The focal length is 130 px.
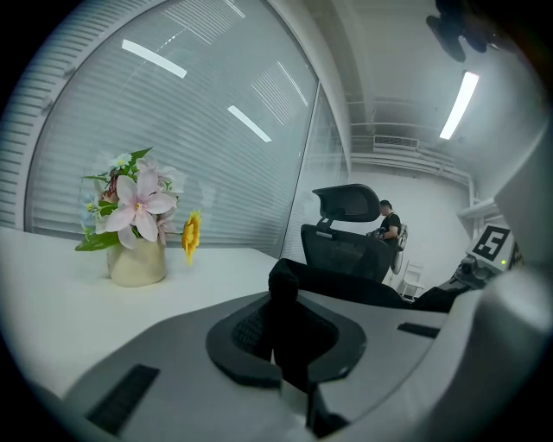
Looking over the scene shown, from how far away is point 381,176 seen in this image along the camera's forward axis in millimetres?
2377

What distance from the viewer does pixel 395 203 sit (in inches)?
85.58

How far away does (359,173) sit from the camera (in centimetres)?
266.5

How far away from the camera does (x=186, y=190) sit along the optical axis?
0.350m

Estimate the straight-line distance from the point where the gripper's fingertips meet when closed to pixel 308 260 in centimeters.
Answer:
73.6

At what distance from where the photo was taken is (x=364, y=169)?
102.44 inches

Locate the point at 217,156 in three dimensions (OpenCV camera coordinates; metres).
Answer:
(-0.218, -0.230, 0.409)

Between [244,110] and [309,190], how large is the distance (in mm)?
761

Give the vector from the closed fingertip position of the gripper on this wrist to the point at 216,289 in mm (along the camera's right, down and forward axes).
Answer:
(-125, 75, 104)

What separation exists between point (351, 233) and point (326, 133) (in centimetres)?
126.1

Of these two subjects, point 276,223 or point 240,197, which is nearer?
point 240,197

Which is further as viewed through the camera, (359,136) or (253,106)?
(359,136)

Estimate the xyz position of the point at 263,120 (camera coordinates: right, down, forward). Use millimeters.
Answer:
(-74, -478, 521)

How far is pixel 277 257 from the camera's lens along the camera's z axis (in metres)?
0.833

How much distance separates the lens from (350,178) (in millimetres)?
2760

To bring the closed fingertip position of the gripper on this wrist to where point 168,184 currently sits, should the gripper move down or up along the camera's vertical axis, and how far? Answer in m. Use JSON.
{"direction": "up", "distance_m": 0.115}

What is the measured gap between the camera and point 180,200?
0.341m

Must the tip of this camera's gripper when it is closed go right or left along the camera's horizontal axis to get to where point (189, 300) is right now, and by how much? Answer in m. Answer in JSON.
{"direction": "left", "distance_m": 0.145}

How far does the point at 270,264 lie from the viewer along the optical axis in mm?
449

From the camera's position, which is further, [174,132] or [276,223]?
[276,223]

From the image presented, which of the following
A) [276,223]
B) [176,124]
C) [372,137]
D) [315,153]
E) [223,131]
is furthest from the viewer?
[372,137]

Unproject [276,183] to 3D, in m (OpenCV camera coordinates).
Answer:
(-0.010, -0.210, 0.702)

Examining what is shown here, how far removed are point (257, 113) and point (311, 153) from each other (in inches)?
24.06

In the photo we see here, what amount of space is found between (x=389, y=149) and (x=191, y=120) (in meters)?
3.175

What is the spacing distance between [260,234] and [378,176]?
3.101 m

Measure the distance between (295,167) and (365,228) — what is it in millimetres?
2353

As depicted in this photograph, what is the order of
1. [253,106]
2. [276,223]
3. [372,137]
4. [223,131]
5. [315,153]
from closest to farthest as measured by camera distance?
[223,131] → [253,106] → [276,223] → [315,153] → [372,137]
